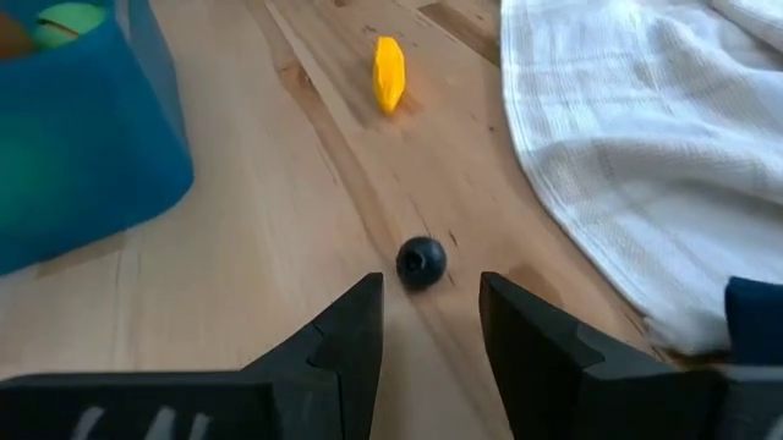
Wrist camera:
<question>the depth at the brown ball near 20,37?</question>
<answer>6.6 inches</answer>
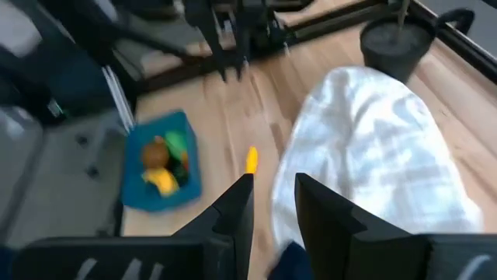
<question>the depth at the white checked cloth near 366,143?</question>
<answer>16.5 inches</answer>
